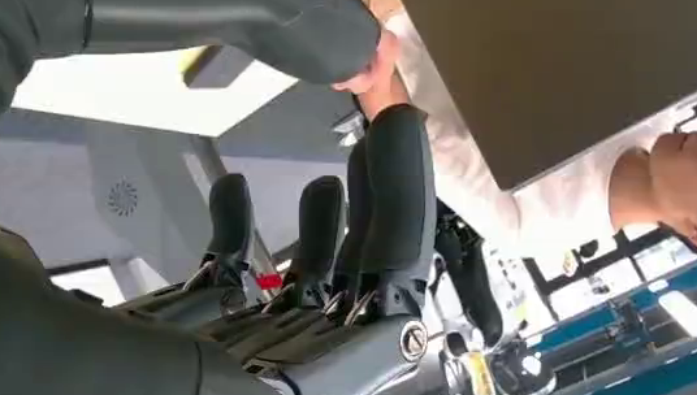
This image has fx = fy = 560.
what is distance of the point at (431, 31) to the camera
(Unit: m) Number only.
0.35
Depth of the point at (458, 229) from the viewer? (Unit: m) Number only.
2.16
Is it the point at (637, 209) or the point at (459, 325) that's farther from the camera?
point at (459, 325)
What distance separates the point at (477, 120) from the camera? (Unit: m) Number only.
0.31
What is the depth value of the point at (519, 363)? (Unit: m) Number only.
2.11
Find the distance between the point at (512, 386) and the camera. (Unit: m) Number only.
2.10
